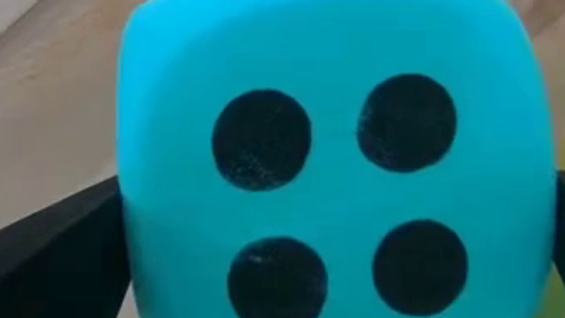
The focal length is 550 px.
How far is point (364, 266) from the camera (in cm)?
9.3
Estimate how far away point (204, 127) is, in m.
0.090
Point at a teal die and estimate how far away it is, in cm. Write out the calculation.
Pixel: (332, 179)
Endpoints: (118, 181), (554, 181)
Apparent size = 554 - 118 = 436 px
Physical size ≈ 7.6 cm
Depth = focal length * physical size / apparent size = 550 * 7.6 / 436 = 9.6 cm
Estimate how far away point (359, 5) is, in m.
0.091
